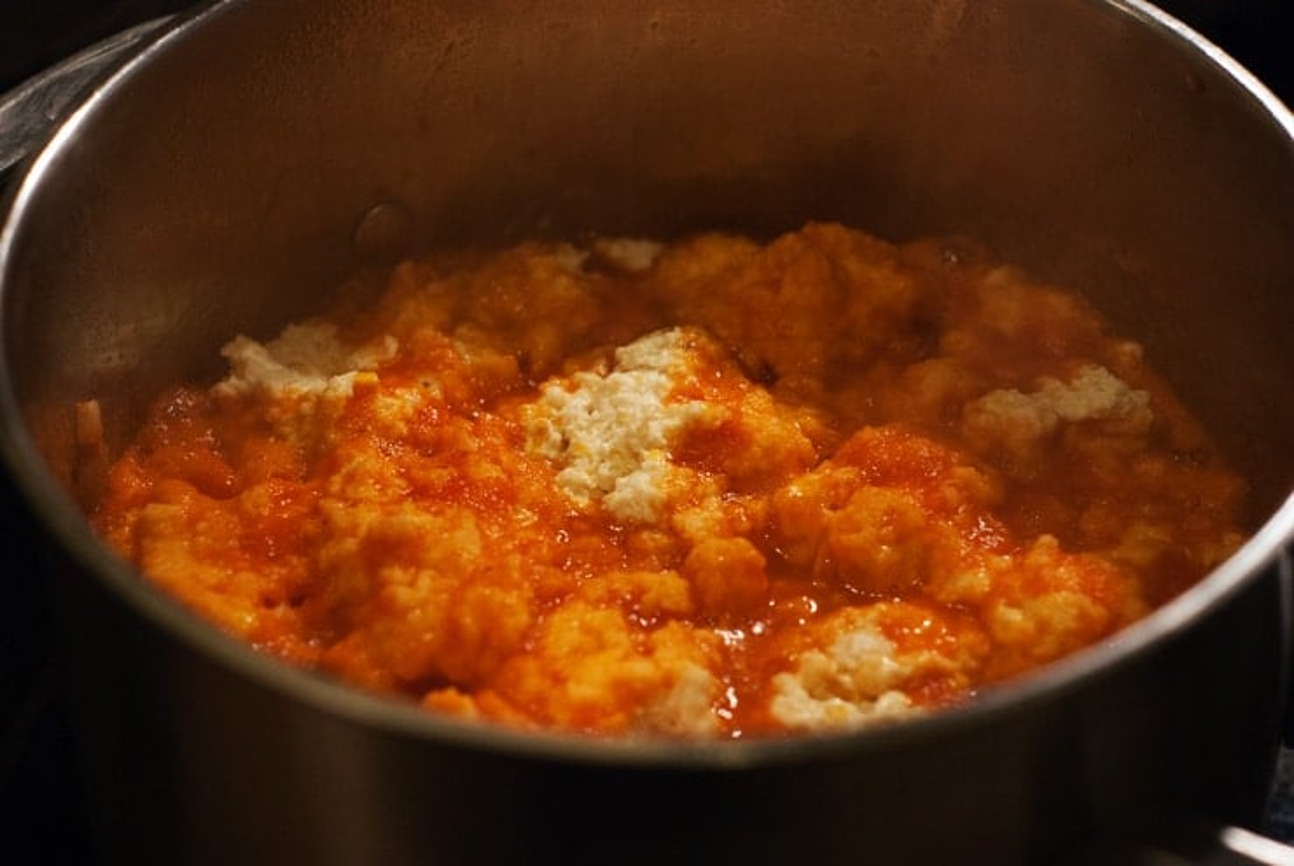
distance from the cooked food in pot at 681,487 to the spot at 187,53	4.3 inches.
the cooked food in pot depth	15.5 inches.
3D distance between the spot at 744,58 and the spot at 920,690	5.5 inches.
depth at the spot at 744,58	17.4 inches.
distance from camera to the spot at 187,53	15.4 inches.
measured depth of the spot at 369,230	17.4 inches.
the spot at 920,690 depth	14.2 inches.
